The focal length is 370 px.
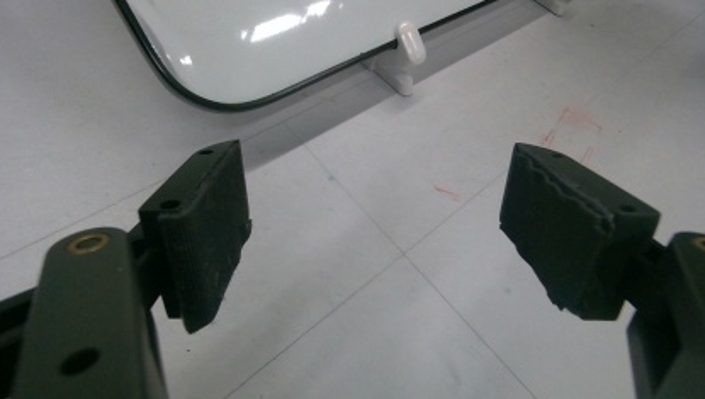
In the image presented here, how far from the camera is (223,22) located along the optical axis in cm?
14.6

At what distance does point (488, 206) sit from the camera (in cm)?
18.1

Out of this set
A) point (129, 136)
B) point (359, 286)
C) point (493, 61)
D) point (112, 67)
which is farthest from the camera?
point (493, 61)

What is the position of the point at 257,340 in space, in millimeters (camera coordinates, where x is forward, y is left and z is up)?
(135, 35, -52)

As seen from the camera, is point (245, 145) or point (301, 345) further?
point (245, 145)

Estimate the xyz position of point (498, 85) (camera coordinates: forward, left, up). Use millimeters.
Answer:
(232, -92, 72)

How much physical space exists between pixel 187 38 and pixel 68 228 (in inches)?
3.53

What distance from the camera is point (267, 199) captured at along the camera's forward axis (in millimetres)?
167

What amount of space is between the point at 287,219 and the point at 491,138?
0.405ft

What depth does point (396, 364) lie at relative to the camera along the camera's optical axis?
13.7 cm

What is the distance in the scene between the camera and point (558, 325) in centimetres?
15.4

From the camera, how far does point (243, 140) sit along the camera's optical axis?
0.18m

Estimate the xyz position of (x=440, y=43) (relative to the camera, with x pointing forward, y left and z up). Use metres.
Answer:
(0.247, -0.059, 0.105)

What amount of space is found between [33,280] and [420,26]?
0.21 m

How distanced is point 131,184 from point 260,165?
56 millimetres

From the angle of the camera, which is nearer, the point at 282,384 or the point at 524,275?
the point at 282,384

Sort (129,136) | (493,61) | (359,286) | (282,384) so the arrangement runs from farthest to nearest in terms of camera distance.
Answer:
(493,61)
(129,136)
(359,286)
(282,384)

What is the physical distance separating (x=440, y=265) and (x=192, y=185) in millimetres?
112

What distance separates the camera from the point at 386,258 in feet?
0.52

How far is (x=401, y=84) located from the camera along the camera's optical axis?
210mm

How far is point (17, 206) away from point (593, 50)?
354 millimetres

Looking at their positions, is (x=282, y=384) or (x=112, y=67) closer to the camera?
(x=282, y=384)

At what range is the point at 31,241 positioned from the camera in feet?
0.47
